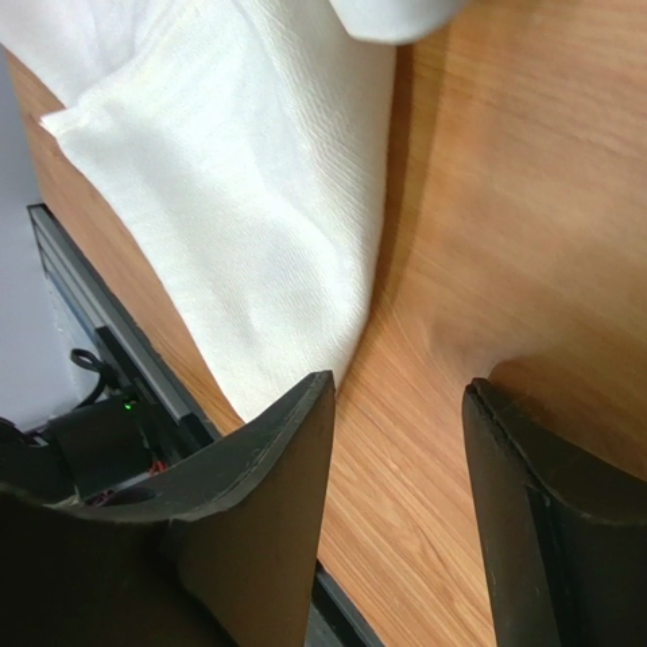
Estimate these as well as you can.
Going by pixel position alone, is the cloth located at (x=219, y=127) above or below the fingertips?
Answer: above
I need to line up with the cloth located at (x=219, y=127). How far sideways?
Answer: 2.6 in left
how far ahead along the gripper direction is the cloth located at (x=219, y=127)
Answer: 3.9 in
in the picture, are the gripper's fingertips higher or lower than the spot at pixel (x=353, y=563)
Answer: higher
